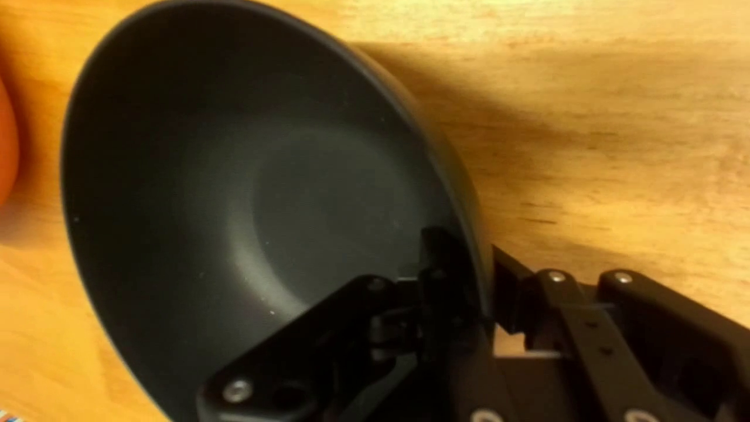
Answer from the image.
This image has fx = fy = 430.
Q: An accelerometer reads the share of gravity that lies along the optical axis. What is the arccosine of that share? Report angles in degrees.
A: ~28 degrees
